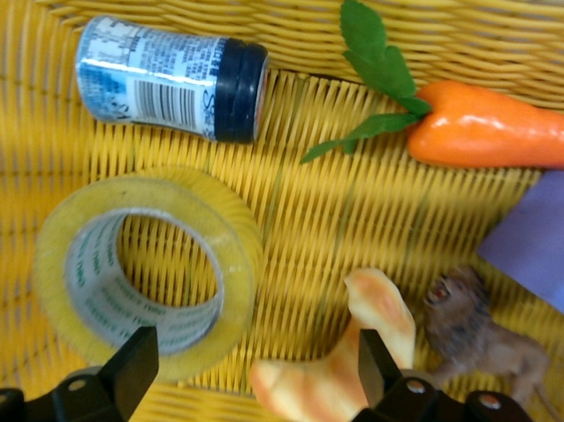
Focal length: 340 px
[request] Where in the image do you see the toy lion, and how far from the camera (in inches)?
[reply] (x=481, y=329), 7.5 inches
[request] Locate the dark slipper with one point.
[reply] I'd need a view that shows the dark slipper, and this one doesn't.
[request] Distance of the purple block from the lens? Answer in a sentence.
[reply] It's 6.8 inches away.
